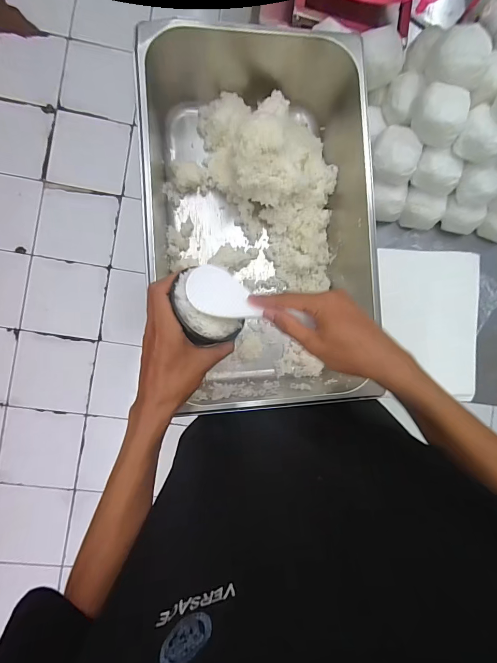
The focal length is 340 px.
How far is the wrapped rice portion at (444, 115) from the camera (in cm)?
52.7
